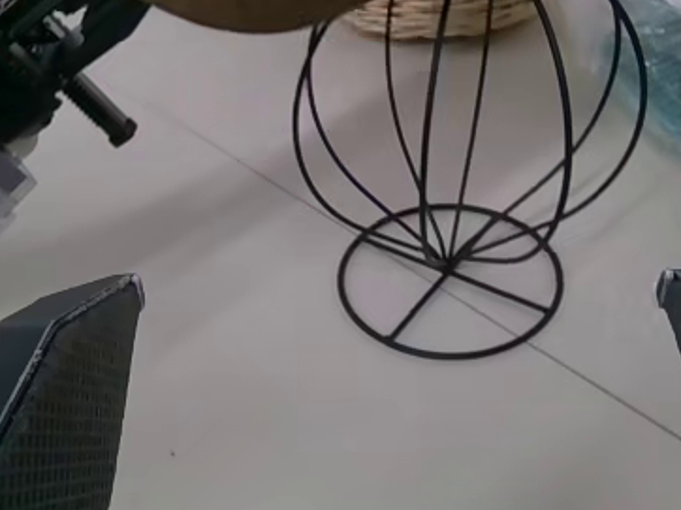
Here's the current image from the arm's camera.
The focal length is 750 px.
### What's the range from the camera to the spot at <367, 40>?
About 67.1 centimeters

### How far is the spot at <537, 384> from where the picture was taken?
About 37.3 centimeters

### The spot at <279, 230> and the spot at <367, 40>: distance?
About 27.1 centimeters

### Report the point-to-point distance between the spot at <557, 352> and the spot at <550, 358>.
About 0.6 centimeters

